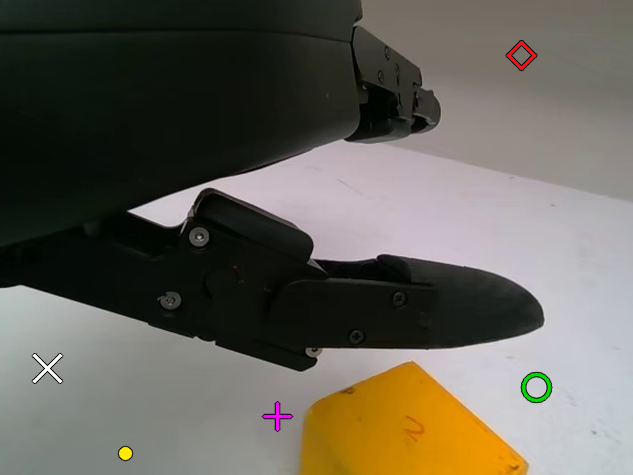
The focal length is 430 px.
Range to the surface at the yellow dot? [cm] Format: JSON {"estimate_cm": 16.6}
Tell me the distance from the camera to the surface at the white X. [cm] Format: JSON {"estimate_cm": 20.0}
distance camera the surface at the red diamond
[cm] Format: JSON {"estimate_cm": 44.7}
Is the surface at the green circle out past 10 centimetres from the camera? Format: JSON {"estimate": true}
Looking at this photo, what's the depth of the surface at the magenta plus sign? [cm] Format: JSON {"estimate_cm": 18.8}
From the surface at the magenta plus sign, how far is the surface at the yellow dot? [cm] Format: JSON {"estimate_cm": 6.0}
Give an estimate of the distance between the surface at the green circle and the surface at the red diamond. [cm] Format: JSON {"estimate_cm": 37.2}
